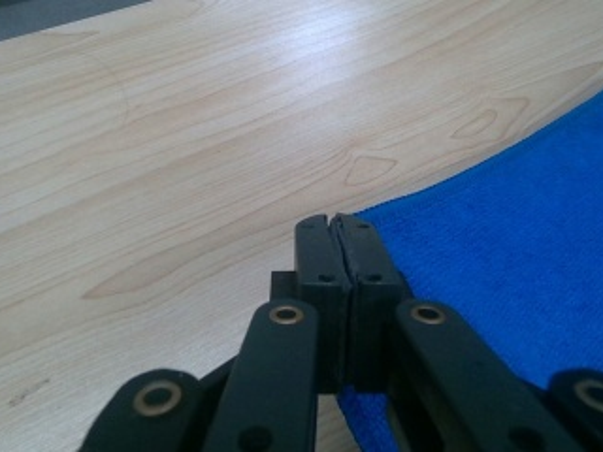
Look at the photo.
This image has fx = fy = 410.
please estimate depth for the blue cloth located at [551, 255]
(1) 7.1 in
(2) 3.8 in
1

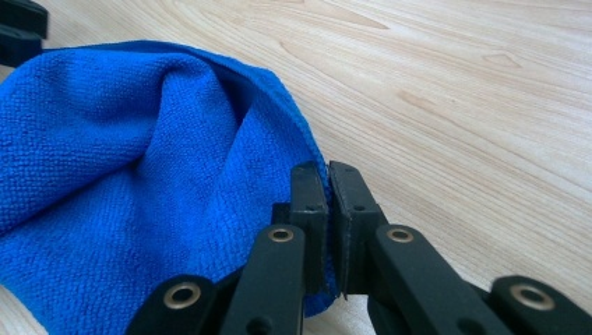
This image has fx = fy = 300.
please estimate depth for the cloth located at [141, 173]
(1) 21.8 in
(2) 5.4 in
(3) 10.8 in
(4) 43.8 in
2

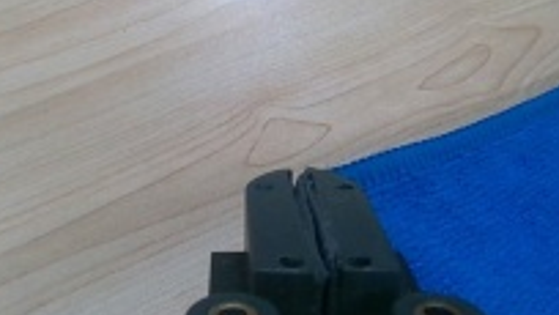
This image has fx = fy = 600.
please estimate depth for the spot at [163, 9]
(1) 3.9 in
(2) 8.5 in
2

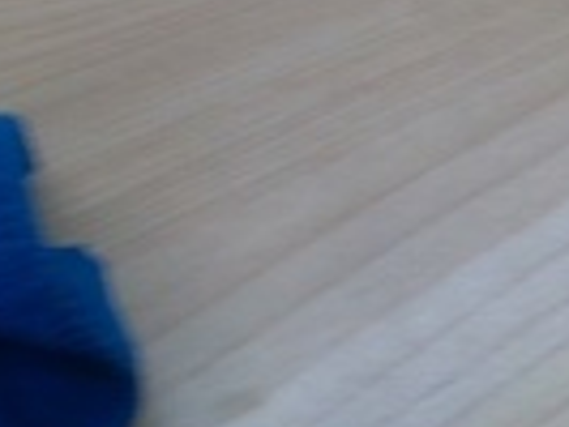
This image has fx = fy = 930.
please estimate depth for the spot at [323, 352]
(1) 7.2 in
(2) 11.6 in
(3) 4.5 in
1

